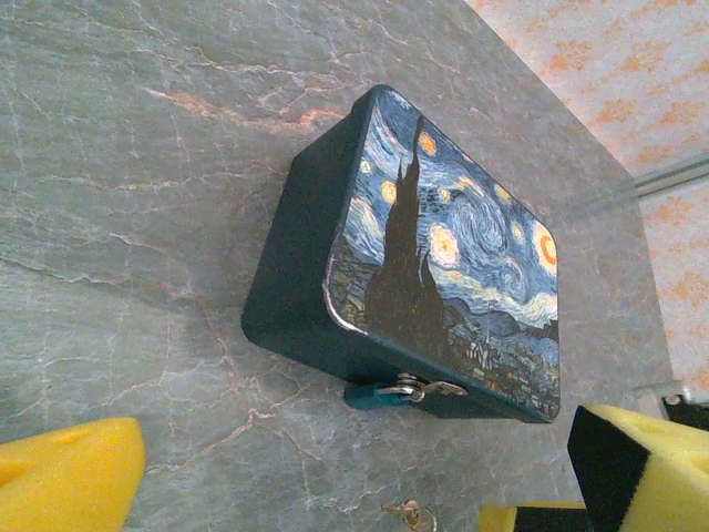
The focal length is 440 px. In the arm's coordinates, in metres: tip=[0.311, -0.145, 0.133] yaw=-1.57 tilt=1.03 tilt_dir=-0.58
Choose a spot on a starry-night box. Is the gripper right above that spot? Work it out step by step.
Starry-night box: at (402, 265)
Going straight down, the gripper lands at: (160, 426)
Gap right in the picture ≈ 0.068 m
Gap up in the picture ≈ 0.066 m
Picture right, in the arm's axes = (cos(yaw), sin(yaw)) = (cos(-1.57), sin(-1.57)) = (0.001, -1.000)
Picture up, in the arm's axes = (-sin(yaw), cos(yaw)) = (1.000, 0.001)
Move = gap right × picture right + gap up × picture up = 0.068 × (0.001, -1.000) + 0.066 × (1.000, 0.001) = (0.066, -0.068) m
New position = tip + move = (0.311, -0.145) + (0.066, -0.068) = (0.377, -0.213) m
Length of the move = √(0.066² + (-0.068)²) = 0.095 m
Lined up (within 0.02 m)? 0.095 ≥ 0.02, so no
